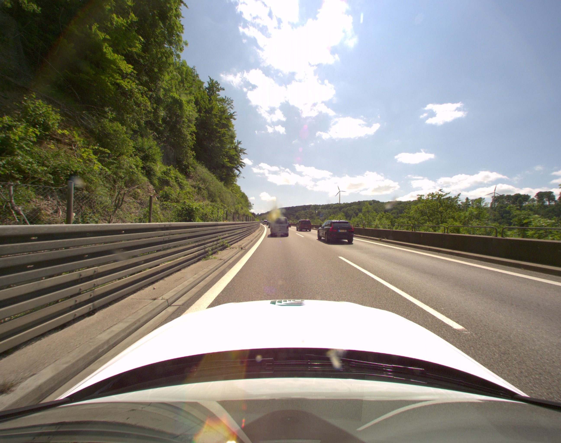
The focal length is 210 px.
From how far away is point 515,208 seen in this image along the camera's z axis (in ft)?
51.9

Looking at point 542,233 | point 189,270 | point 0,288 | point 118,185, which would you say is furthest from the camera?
point 542,233

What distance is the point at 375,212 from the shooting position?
29.7 meters

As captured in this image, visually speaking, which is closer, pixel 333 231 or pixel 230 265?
pixel 230 265

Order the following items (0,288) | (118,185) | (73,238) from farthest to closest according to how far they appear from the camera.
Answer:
(118,185) > (73,238) > (0,288)

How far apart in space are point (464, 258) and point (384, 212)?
3218 centimetres

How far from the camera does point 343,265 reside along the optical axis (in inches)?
279

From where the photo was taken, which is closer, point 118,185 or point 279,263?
point 279,263

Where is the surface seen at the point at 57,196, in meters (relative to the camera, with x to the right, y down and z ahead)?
(-8.13, -0.83, 7.51)

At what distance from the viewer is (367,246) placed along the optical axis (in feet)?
41.6

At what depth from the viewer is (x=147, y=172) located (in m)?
14.2

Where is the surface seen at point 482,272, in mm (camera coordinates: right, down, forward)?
(5795, 1509, 6146)

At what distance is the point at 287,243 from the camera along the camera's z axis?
48.4 ft

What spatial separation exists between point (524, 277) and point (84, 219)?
1325cm

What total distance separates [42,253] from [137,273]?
176 centimetres

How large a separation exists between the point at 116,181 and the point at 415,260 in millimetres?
14264

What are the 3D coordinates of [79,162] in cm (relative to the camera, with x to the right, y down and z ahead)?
(-845, -234, 865)

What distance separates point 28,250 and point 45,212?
6.01 metres

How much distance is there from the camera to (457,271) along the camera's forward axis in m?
6.23

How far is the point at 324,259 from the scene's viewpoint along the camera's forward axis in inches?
331

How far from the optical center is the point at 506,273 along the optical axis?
5.88 m

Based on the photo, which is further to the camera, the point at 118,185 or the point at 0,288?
the point at 118,185

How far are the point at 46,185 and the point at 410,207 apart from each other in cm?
3291
